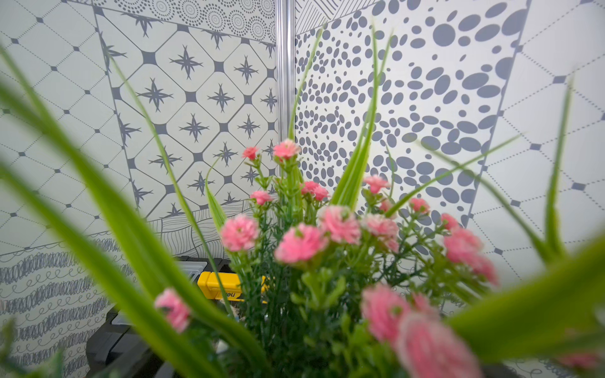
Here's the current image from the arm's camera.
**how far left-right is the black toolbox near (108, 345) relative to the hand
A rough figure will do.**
Measured left/right from the fingertips, the black toolbox near (108, 345) sits 258 millimeters to the left.

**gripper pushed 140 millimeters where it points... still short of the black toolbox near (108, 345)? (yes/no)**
no

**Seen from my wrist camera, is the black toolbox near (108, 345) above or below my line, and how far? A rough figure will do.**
The TCP, moving up or down in the tool frame to center on the black toolbox near (108, 345), needs to go 219 millimeters down.

